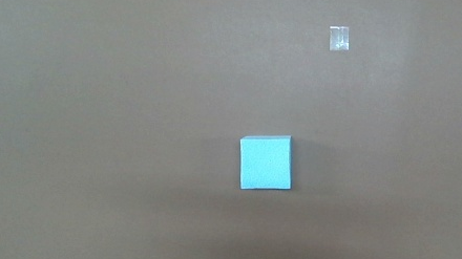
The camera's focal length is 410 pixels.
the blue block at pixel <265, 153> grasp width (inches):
2.3
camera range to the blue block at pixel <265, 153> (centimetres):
48.6
